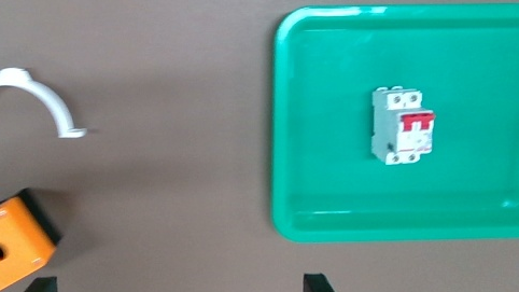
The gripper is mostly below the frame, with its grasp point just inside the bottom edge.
How should the TCP move vertically in its camera image, up or down, to point straight at the circuit breaker at (403, 124)? Reply in plain English.
To line up on the circuit breaker at (403, 124), the camera view shows the gripper should go up.
Tell me which way, left or right, the TCP should go for the circuit breaker at (403, 124). Reply in plain English.
For alignment with the circuit breaker at (403, 124), the direction of travel is right.
How far must you still advance to be level with the circuit breaker at (403, 124)? Reply in plain English.
The remaining forward travel before the fingers are even with the circuit breaker at (403, 124) is 9.9 inches.
